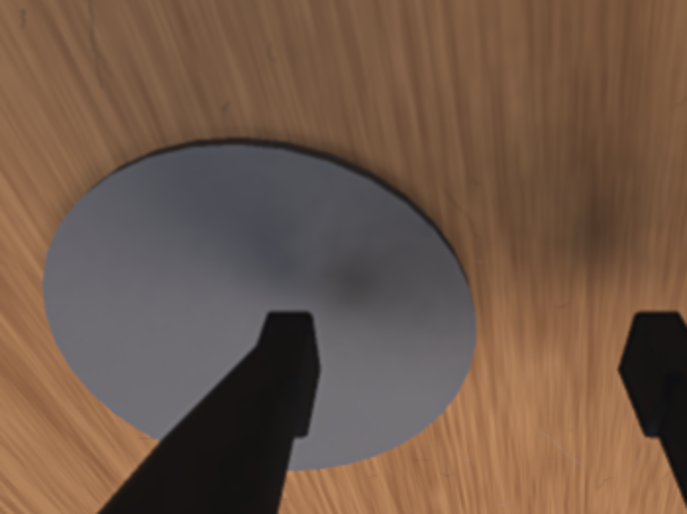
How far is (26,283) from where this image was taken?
135 mm

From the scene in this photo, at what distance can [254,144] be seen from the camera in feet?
0.354

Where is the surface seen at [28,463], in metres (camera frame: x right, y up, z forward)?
(-0.090, -0.061, 0.172)

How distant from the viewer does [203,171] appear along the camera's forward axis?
111mm

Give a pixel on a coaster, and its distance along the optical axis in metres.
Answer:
(242, 252), 0.120 metres

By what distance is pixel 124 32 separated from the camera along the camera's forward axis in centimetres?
10.2

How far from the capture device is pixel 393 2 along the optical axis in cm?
9.4

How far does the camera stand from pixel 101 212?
0.118 metres

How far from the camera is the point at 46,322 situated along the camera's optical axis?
0.141 m

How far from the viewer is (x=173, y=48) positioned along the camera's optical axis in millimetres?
103

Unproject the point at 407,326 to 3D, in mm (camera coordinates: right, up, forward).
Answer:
(16, -17, 127)
